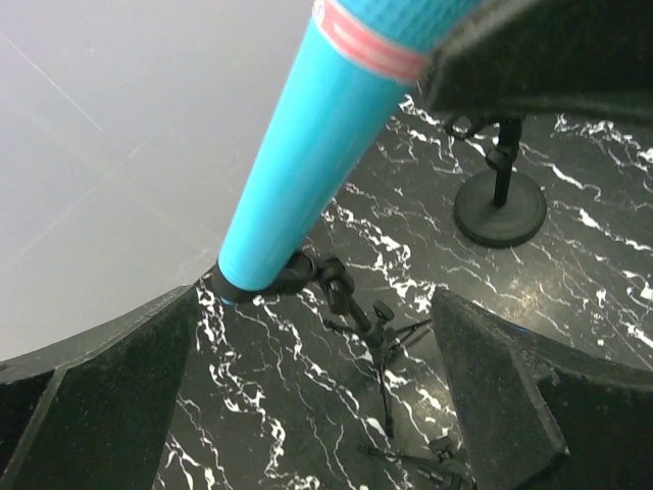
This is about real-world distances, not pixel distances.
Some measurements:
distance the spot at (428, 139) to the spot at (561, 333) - 0.33 metres
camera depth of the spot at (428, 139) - 0.62 metres
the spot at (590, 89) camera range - 0.07 metres
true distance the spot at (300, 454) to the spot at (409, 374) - 0.17 metres
